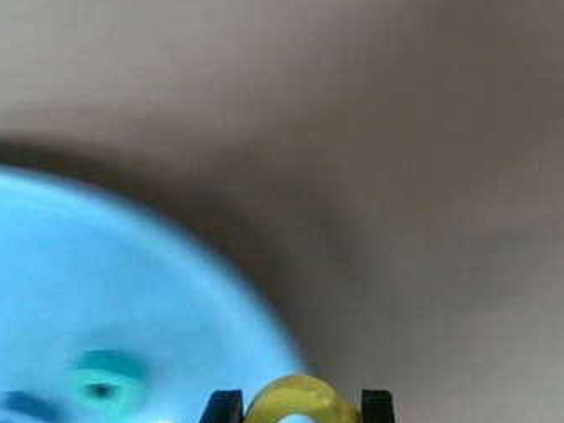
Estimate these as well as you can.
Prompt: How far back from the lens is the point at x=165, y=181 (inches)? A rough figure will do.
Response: 8 in

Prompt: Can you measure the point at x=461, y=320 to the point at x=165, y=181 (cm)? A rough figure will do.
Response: 11 cm

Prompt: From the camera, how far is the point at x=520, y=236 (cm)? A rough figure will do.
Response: 21 cm

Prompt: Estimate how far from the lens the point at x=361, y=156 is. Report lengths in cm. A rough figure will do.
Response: 20 cm

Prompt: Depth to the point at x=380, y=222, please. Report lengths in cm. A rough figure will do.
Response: 21 cm

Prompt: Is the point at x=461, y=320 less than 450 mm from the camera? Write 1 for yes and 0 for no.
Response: 1

